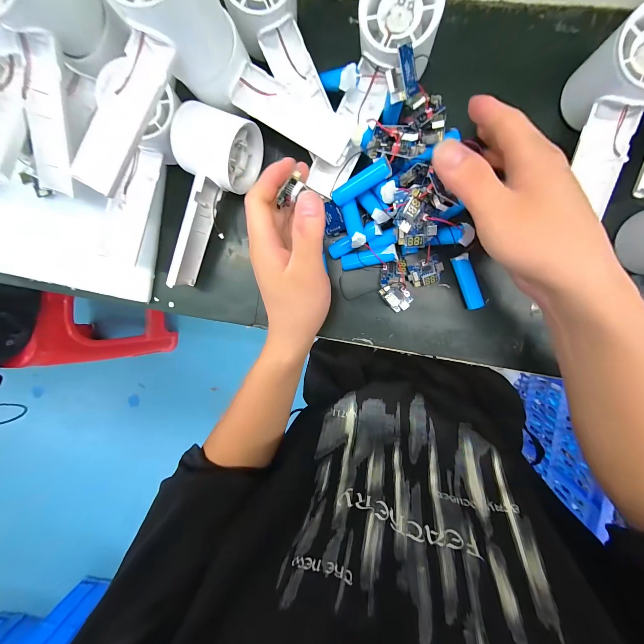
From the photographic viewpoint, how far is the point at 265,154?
258mm

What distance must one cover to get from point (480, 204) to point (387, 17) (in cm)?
16.4

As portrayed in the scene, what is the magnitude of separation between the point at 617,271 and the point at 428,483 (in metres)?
0.211

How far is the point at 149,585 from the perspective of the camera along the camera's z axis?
0.182 meters

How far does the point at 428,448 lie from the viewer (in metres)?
0.279

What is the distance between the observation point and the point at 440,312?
264 mm

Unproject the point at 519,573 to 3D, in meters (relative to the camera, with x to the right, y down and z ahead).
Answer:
(0.133, 0.170, 0.184)

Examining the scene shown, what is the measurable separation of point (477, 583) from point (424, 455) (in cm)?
10.6

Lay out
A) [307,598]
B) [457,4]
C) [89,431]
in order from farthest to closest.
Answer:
[89,431] → [457,4] → [307,598]

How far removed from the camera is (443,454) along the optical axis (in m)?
0.269

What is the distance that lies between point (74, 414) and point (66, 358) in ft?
2.356

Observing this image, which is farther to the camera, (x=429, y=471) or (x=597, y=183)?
(x=429, y=471)

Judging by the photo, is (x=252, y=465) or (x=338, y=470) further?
(x=252, y=465)

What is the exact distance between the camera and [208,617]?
6.06 inches

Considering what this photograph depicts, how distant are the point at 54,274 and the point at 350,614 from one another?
2.010 feet

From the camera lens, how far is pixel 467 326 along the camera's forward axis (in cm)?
26.4

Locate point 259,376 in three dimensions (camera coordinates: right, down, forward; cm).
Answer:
(-5.7, 5.0, 24.8)

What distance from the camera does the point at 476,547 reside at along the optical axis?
0.196 m

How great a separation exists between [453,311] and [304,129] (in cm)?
21.2

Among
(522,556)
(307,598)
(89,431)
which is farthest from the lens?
(89,431)

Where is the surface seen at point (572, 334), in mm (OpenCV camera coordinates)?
(160, 8, 175)

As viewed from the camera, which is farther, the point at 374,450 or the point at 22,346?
the point at 22,346

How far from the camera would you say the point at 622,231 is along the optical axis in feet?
0.797
